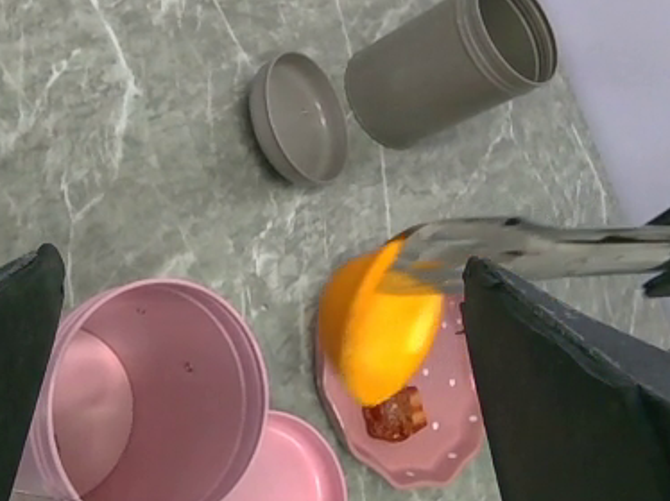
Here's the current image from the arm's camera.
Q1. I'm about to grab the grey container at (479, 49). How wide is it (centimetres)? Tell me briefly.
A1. Close to 9.4 centimetres.

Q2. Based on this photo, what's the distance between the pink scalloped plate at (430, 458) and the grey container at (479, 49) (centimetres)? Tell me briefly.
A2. 33.2 centimetres

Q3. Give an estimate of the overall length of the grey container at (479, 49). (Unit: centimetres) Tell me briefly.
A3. Best guess, 18.5 centimetres.

